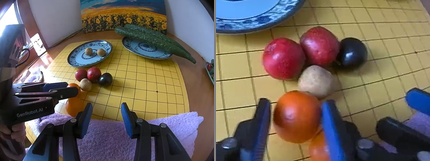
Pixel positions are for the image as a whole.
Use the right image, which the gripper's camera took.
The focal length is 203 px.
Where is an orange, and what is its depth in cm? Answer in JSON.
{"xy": [297, 115], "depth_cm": 11.4}
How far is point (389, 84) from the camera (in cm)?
17.9
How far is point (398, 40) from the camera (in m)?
0.214
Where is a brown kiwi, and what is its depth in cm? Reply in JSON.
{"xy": [317, 81], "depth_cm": 13.5}
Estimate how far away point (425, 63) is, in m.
0.208
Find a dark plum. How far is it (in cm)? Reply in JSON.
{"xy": [352, 53], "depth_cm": 15.5}
